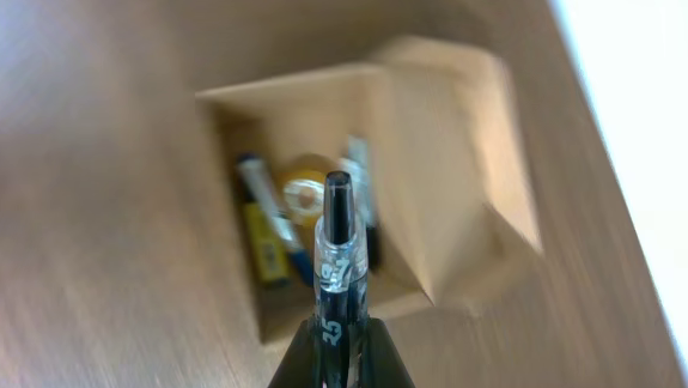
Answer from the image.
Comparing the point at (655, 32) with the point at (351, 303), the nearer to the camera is the point at (351, 303).
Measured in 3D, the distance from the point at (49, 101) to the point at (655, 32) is 57.5 centimeters.
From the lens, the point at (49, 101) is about 34.0 centimeters away.
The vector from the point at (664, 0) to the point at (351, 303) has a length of 46.3 centimeters.
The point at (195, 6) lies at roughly 36.8 centimeters from the camera.
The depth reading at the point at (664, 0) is 36.4 centimeters.
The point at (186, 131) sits 36.3 centimeters from the camera.
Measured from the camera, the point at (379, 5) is 40.7 centimeters away.
